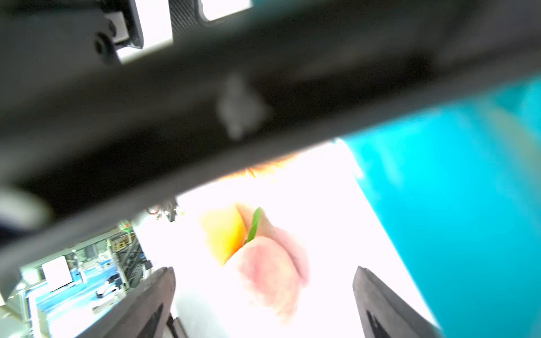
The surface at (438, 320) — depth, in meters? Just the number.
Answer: 0.112
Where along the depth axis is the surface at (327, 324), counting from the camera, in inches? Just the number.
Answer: 6.9
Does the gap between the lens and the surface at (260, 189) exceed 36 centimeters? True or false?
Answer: False.
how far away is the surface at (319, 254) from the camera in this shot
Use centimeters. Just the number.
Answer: 16.2
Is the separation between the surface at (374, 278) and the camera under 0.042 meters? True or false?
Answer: False.
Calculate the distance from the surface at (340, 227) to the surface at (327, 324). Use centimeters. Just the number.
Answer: 10.0
